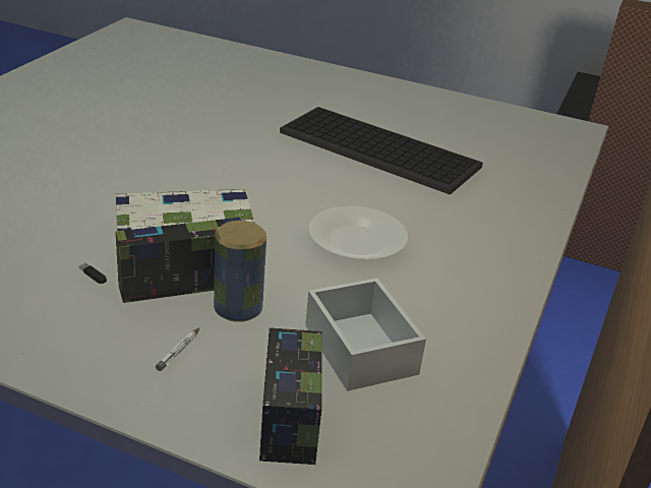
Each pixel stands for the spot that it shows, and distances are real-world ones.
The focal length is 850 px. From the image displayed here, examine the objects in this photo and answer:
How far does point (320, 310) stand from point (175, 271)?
0.212 meters

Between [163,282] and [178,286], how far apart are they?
0.023m

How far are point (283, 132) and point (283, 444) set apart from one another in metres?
0.817

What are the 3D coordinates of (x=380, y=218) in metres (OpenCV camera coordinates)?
(0.087, -0.041, 1.349)

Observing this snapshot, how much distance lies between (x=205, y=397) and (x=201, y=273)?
0.687 feet

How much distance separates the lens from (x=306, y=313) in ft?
3.667

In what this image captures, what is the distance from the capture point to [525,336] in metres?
1.152

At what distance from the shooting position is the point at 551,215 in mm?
1435

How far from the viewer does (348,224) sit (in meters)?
1.345

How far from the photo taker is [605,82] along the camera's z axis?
2.601 metres

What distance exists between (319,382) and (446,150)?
0.760 m

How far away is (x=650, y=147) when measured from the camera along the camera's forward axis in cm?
264.3

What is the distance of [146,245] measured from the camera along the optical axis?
3.602 ft

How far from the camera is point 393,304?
109.1cm

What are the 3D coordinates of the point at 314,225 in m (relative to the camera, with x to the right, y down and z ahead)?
(-0.016, -0.029, 1.311)

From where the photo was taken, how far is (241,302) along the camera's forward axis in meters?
1.101

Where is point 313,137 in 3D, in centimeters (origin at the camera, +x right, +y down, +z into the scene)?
(-2.2, -19.6, 157.6)

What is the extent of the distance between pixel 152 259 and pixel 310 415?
34.8cm
